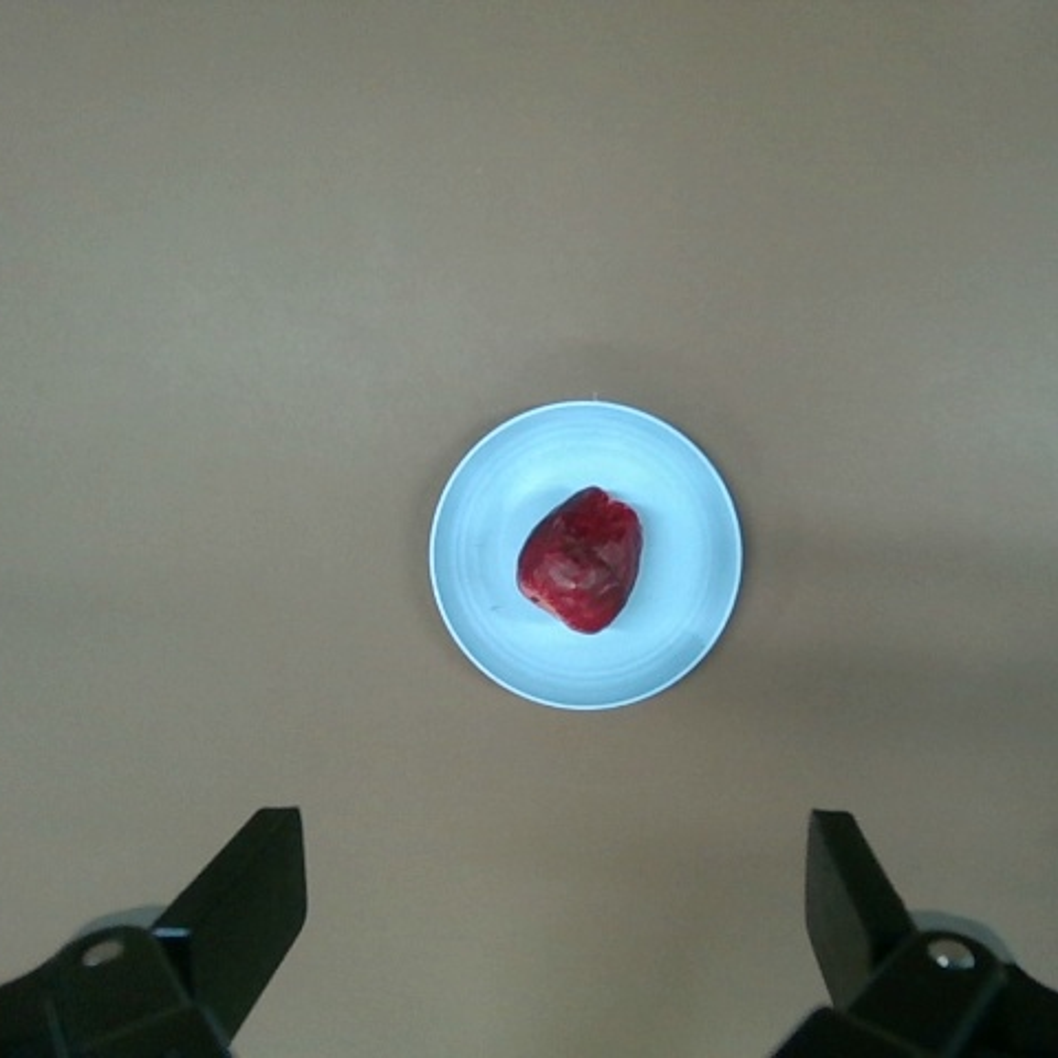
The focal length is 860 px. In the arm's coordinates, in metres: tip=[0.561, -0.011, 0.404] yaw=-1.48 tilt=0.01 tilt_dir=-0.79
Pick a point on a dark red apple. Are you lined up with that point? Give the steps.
Dark red apple: at (580, 560)
Spot straight below the gripper: (586, 606)
Error right in the picture ≈ -0.003 m
Error up in the picture ≈ 0.025 m
Picture right, in the arm's axes = (cos(yaw), sin(yaw)) = (cos(-1.48), sin(-1.48)) = (0.091, -0.996)
Picture up, in the arm's axes = (-sin(yaw), cos(yaw)) = (0.996, 0.091)
Move = error right * picture right + error up * picture up = -0.003 * (0.091, -0.996) + 0.025 * (0.996, 0.091) = (0.025, 0.005) m
New position = tip + move = (0.561, -0.011) + (0.025, 0.005) = (0.586, -0.006) m
Distance to move = sqrt(0.025^2 + 0.005^2) = 0.025 m
Lined up (within 0.02 m)? 0.025 >= 0.02, so no
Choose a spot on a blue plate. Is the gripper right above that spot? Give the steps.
Blue plate: at (560, 450)
Spot straight below the gripper: (586, 606)
Error right in the picture ≈ -0.017 m
Error up in the picture ≈ 0.087 m
Picture right, in the arm's axes = (cos(yaw), sin(yaw)) = (cos(-1.48), sin(-1.48)) = (0.091, -0.996)
Picture up, in the arm's axes = (-sin(yaw), cos(yaw)) = (0.996, 0.091)
Move = error right * picture right + error up * picture up = -0.017 * (0.091, -0.996) + 0.087 * (0.996, 0.091) = (0.085, 0.025) m
New position = tip + move = (0.561, -0.011) + (0.085, 0.025) = (0.646, 0.014) m
Distance to move = sqrt(0.085^2 + 0.025^2) = 0.089 m
Lined up (within 0.02 m)? 0.089 >= 0.02, so no
